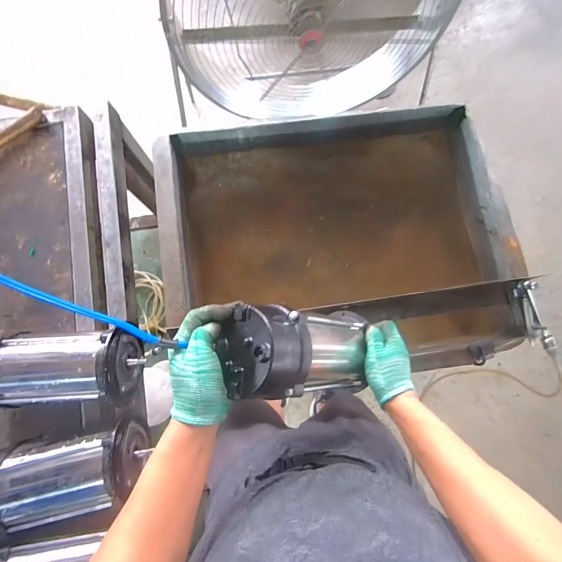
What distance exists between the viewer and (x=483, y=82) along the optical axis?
1.612m

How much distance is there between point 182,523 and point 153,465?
0.064 metres

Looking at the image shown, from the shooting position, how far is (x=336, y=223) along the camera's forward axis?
2.711ft

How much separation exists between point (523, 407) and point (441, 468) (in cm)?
130.5

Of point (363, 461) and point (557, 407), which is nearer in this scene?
point (363, 461)

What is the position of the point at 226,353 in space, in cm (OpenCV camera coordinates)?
(-7.2, 9.4, 39.2)

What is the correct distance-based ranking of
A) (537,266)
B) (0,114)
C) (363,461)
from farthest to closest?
1. (537,266)
2. (0,114)
3. (363,461)

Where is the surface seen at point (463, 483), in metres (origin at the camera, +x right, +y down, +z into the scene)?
(0.216, 0.240, 0.355)

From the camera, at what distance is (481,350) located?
1.994 feet

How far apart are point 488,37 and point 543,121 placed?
1.703 ft

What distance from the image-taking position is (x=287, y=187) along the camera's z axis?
2.601 feet

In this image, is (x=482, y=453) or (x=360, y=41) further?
(x=482, y=453)

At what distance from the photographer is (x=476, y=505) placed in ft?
1.120

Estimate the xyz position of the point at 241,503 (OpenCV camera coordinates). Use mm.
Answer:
(-49, 275, 370)

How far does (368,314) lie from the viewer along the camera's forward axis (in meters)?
0.630

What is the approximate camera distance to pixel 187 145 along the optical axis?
711 millimetres

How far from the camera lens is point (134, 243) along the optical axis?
1.408m

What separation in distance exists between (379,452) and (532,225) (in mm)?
1675

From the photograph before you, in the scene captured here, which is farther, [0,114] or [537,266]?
[537,266]

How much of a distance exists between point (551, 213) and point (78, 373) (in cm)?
202.8

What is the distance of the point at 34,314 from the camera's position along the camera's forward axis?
615 millimetres

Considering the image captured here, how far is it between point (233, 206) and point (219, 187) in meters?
0.059

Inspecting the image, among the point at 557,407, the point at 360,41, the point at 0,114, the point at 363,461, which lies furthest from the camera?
the point at 557,407
